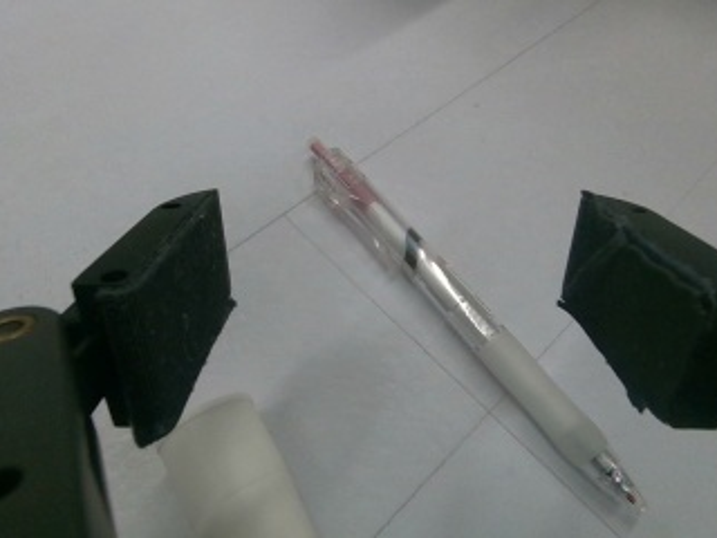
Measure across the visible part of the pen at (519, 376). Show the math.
Actual size ≈ 14.8 cm
Edge pixels: (311, 152), (642, 508)
Size in pixels = √((642 − 311)² + (508 − 152)²) = 486 px
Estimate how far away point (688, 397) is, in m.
0.076
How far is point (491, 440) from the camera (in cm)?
12.9
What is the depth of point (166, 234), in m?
0.086
